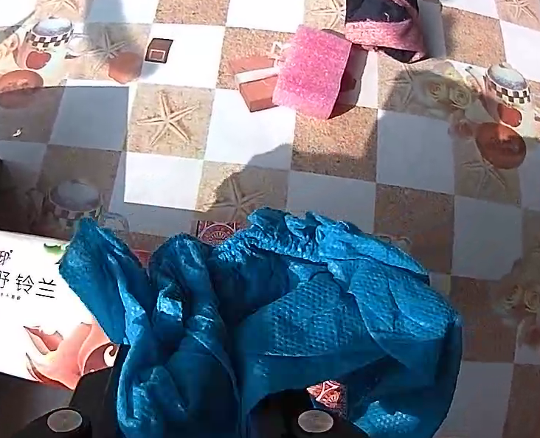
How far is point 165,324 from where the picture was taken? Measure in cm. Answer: From where the picture was taken, point 165,324 is about 9.1 cm away.
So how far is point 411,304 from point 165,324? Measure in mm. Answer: The 3D distance between point 411,304 and point 165,324 comes to 54 mm.
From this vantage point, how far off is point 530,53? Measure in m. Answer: Point 530,53 has a depth from the camera of 0.375 m.
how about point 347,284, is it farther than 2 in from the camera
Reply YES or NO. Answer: YES
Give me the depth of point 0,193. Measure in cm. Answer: Relative to the camera, point 0,193 sits at a depth of 32.6 cm.
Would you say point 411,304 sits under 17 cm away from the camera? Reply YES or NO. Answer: YES
